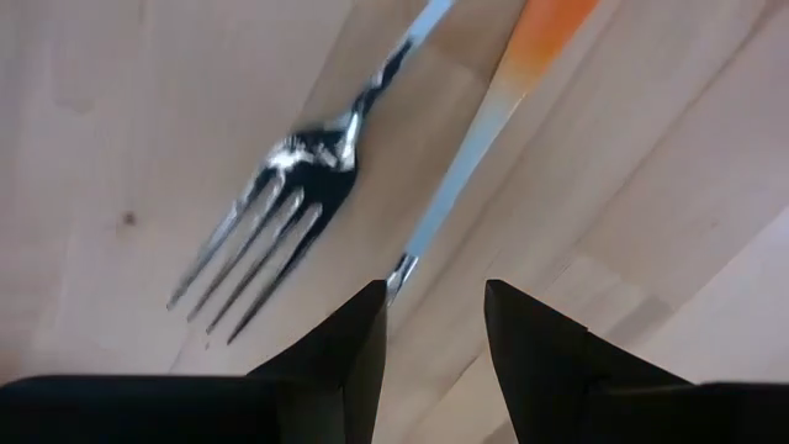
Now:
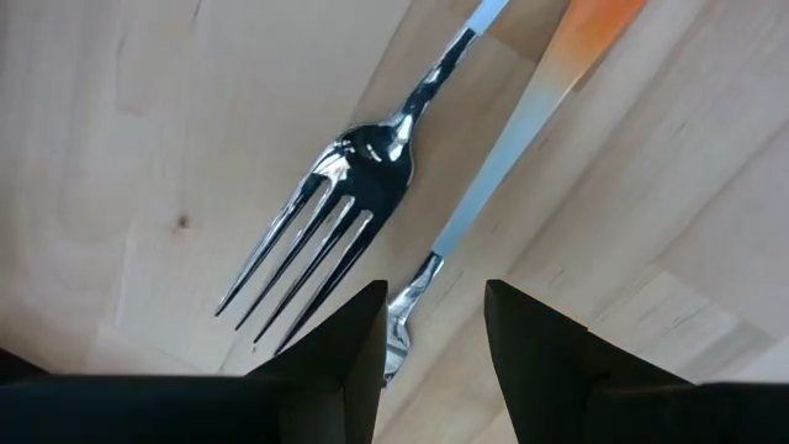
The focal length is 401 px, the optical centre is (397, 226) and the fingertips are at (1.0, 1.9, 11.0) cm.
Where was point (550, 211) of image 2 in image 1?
[485, 204]
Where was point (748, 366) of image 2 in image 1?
[653, 337]
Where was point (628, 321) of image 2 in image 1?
[555, 298]
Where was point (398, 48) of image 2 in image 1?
[343, 54]
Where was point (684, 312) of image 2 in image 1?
[601, 289]
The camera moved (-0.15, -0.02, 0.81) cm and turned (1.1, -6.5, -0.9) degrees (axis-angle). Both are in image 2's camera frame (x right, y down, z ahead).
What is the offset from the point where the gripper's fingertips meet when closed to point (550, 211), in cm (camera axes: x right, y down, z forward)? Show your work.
Match in image 1: (485, 204)
Lens distortion: small
With the camera's turn undone = (485, 204) rotated by (-1.1, 6.5, 0.9) degrees = (534, 213)
Disparity in x = 534 - 550 = -16 px
Pixels from centre = 534 - 397 = 137 px
Depth = (focal length · move right - pixels from centre · move ahead) / disparity = (401 · (-0.15) - 137 · 0.81) / (-16) = (-60.15 - 110.97) / (-16) = -171.12 / (-16) = 10.7 cm
Right of the camera = (x - centre x) · depth / focal length = (550 - 397) · 10.7 / 401 = 4.1 cm
Down from the camera = (y - centre y) · depth / focal length = (211 - 226) · 10.7 / 401 = -0.4 cm
From the fingertips = (right, down, depth) - fingertips = (4.1, -0.4, 10.7) - (1.0, 1.9, 11.0) = (3.1, -2.3, -0.3) cm
Between the fingers? no
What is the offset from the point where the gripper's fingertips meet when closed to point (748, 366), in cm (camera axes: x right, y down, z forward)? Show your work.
Match in image 1: (653, 337)
Lens distortion: small
With the camera's turn undone = (653, 337) rotated by (-1.1, 6.5, 0.9) degrees = (722, 360)
Disparity in x = 722 - 748 = -26 px
Pixels from centre = 722 - 397 = 325 px
Depth = (focal length · move right - pixels from centre · move ahead) / disparity = (401 · (-0.15) - 325 · 0.81) / (-26) = (-60.15 - 263.25) / (-26) = -323.4 / (-26) = 12.4 cm
Right of the camera ≈ 11.0 cm
Down from the camera ≈ 4.4 cm
From the fingertips = (right, down, depth) - fingertips = (11.0, 4.4, 12.4) - (1.0, 1.9, 11.0) = (10.0, 2.5, 1.4) cm
Between the fingers? no
